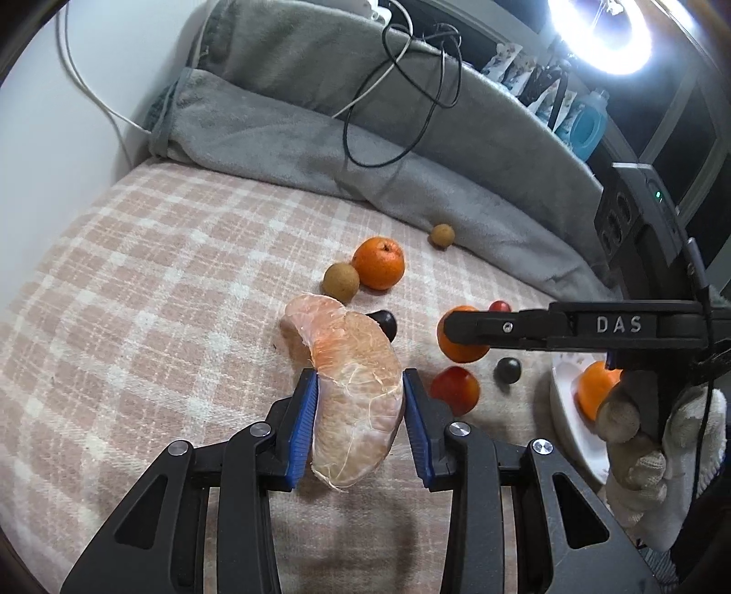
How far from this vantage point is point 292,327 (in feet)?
0.55

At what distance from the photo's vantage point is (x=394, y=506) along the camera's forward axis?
4.69 inches

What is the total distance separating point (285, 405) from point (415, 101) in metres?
0.31

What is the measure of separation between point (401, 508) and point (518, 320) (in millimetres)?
114

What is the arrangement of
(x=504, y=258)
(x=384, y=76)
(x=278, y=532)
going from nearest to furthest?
(x=278, y=532) → (x=384, y=76) → (x=504, y=258)

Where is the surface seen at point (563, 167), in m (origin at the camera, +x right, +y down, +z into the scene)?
(0.281, -0.188, 0.280)

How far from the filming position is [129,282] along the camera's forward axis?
0.13 metres

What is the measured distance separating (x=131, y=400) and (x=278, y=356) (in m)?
0.09

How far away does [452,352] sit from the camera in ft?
0.51

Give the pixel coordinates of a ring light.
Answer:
(599, 34)

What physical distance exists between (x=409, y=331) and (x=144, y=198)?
0.25 m

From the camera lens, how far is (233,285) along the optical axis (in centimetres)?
16.7

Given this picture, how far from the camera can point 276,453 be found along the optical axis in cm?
7.2

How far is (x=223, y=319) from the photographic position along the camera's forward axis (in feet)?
0.49

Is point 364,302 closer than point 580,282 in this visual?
Yes

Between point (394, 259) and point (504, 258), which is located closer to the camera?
point (394, 259)

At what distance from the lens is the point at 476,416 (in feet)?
0.59

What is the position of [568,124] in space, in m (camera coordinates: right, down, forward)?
(0.563, -0.487, 0.487)
